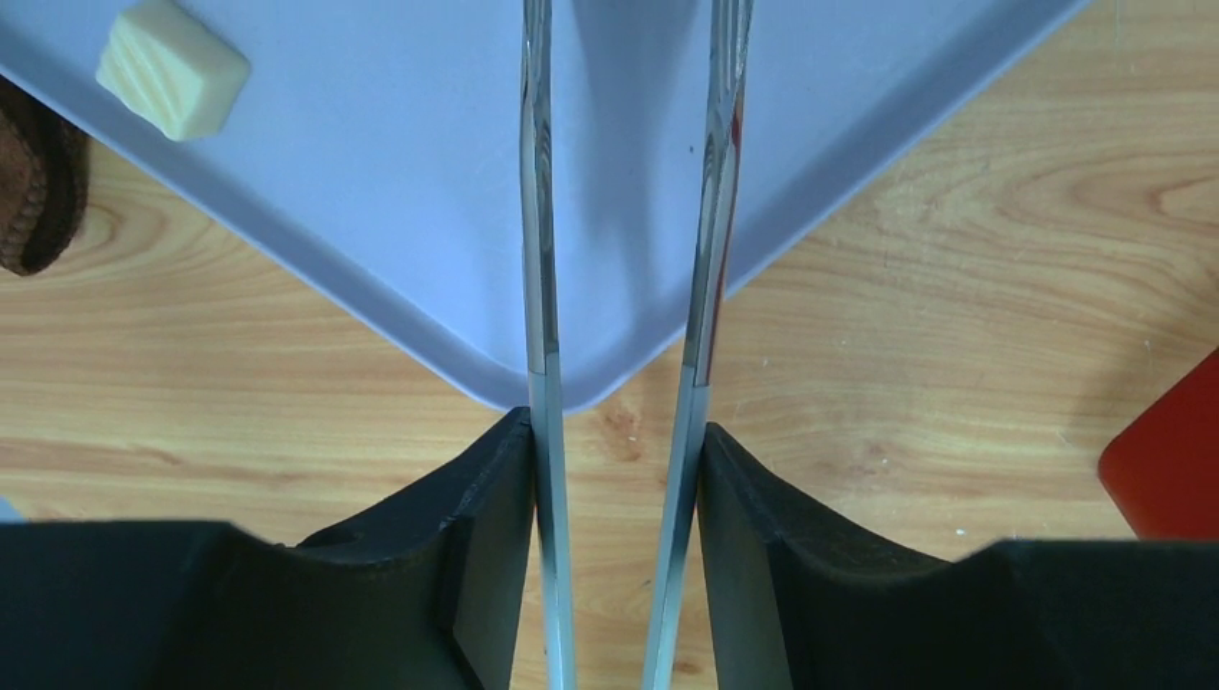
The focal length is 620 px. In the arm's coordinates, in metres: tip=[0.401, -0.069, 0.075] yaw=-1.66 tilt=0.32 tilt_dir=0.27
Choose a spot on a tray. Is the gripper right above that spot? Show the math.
Tray: at (352, 171)
Where the gripper would land: (641, 314)
Error right in the picture: about -0.086 m
Error up in the picture: about 0.042 m
Picture right, in the arm's axes = (cos(yaw), sin(yaw)) = (cos(-1.66), sin(-1.66)) = (-0.089, -0.996)
Picture up, in the arm's axes = (-sin(yaw), cos(yaw)) = (0.996, -0.089)
Move = error right * picture right + error up * picture up = -0.086 * (-0.089, -0.996) + 0.042 * (0.996, -0.089) = (0.049, 0.082) m
New position = tip + move = (0.401, -0.069) + (0.049, 0.082) = (0.450, 0.013) m
Length of the move = sqrt(0.049^2 + 0.082^2) = 0.096 m
Lined up (within 0.02 m)? 0.096 >= 0.02, so no
